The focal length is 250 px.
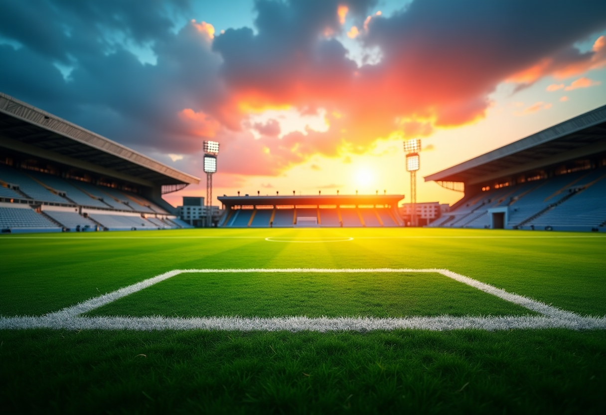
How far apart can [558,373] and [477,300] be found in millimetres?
1705

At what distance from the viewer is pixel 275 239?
14953 mm

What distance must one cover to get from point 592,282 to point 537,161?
131 feet

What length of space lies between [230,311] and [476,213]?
4309 cm

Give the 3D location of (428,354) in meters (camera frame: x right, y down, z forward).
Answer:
(0.95, 1.11, 1.88)

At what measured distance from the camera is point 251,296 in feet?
11.5

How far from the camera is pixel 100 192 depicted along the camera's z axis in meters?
38.3

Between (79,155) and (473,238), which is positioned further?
(79,155)

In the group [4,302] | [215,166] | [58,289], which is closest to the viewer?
[4,302]

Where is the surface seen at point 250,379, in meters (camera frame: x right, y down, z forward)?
(-0.34, 1.11, 1.61)

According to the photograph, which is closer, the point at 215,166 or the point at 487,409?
the point at 487,409

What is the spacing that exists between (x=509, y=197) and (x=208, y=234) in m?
40.4

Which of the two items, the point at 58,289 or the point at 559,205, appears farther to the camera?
the point at 559,205

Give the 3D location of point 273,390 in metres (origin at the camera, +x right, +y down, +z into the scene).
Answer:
(-0.17, 1.06, 1.43)

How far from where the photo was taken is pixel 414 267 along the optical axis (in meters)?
5.48

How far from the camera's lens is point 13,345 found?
6.82 ft

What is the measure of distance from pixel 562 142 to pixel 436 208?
111 feet

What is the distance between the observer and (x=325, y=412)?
4.34 ft

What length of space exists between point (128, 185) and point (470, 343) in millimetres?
58565

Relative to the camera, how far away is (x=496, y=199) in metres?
37.9

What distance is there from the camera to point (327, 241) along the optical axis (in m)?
12.6

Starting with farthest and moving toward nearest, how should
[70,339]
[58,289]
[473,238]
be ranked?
1. [473,238]
2. [58,289]
3. [70,339]

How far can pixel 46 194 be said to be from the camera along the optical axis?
28766mm
